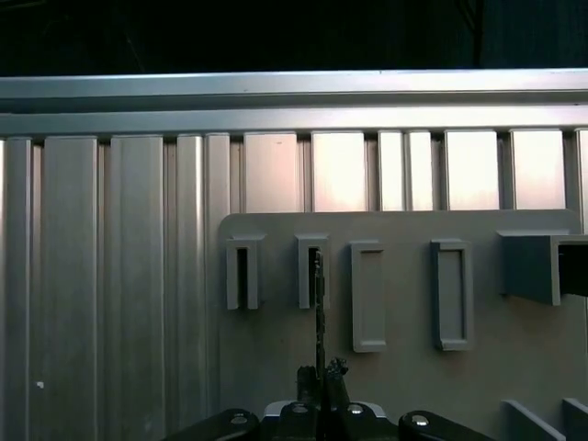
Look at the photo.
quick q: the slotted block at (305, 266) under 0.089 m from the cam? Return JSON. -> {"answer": false}
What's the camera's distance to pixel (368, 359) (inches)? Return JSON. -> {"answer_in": 8.0}
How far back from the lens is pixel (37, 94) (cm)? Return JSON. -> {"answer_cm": 21.5}
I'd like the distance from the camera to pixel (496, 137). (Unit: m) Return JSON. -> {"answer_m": 0.216}
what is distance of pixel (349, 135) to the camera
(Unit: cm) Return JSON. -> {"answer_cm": 21.5}
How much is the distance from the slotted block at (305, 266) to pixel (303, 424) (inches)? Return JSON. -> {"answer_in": 3.6}
